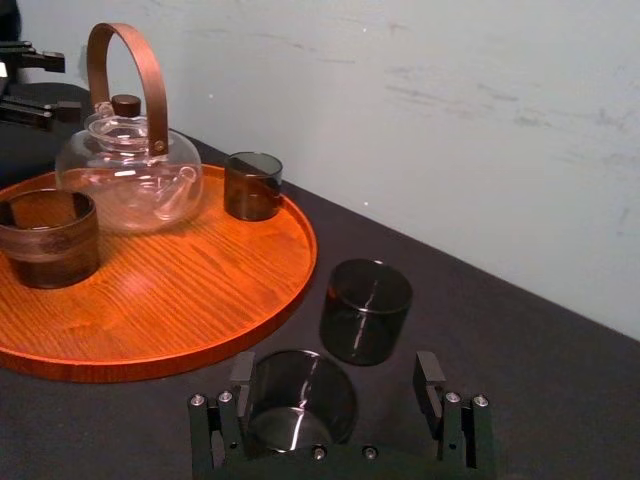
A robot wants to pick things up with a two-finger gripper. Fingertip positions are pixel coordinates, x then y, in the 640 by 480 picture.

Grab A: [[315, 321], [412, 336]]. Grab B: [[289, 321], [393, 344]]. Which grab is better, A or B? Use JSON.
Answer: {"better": "A", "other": "finger_hits_object"}

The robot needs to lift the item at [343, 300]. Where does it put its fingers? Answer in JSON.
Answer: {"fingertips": [[312, 295], [414, 329]]}

